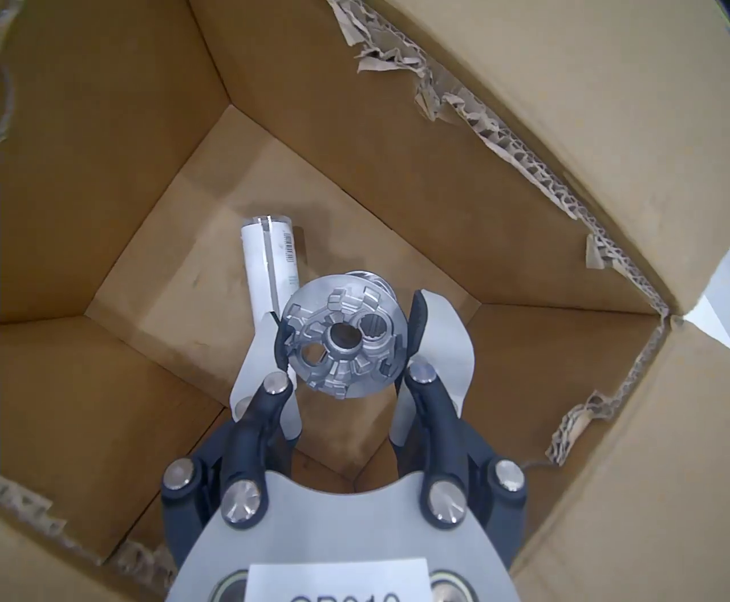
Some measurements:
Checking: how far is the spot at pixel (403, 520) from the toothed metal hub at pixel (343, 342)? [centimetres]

approx 6 cm

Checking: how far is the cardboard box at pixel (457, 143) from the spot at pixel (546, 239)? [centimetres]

approx 7 cm

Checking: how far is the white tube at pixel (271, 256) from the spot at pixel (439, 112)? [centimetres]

approx 14 cm

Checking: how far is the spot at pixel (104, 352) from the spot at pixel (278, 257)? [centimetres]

approx 15 cm

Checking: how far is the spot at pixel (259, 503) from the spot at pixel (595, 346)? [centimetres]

approx 19 cm

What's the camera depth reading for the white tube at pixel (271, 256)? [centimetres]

Roughly 20 cm.

